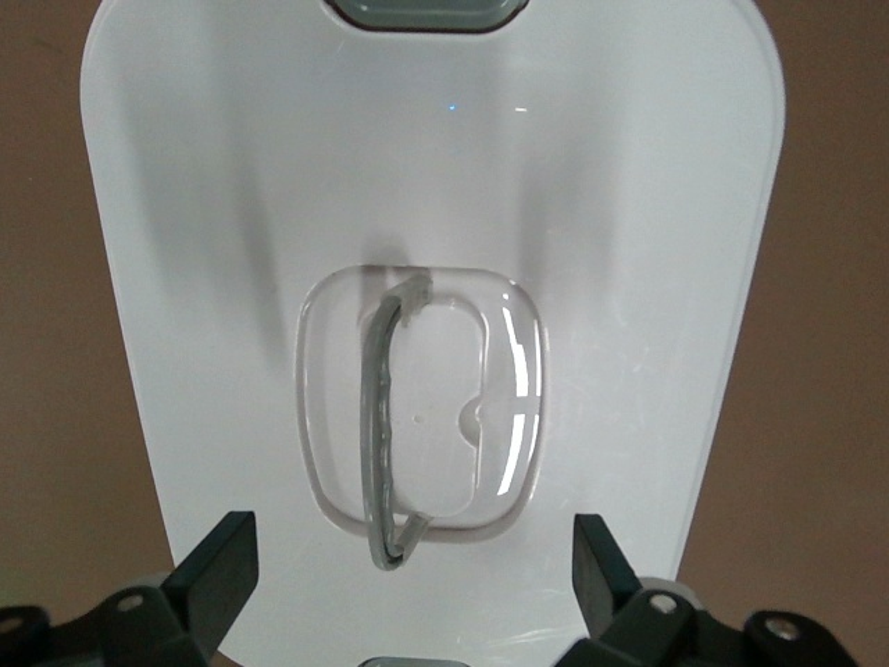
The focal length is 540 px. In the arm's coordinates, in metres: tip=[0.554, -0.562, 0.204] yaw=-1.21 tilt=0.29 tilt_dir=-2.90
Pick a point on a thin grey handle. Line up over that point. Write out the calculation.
Thin grey handle: pixel (391, 549)
Spot straight below the gripper: (427, 443)
Gap right in the picture ≈ -0.017 m
Gap up in the picture ≈ -0.047 m
Picture right, in the arm's axes = (cos(yaw), sin(yaw)) = (cos(-1.21), sin(-1.21)) = (0.353, -0.936)
Picture up, in the arm's axes = (-sin(yaw), cos(yaw)) = (0.936, 0.353)
Move = gap right × picture right + gap up × picture up = -0.017 × (0.353, -0.936) + (-0.047) × (0.936, 0.353) = (-0.050, -0.001) m
Target = tip + move = (0.554, -0.562) + (-0.050, -0.001) = (0.504, -0.563) m
Distance to move = √((-0.050)² + (-0.001)²) = 0.050 m
Lined up before the move (within 0.02 m)? 0.050 ≥ 0.02, so no
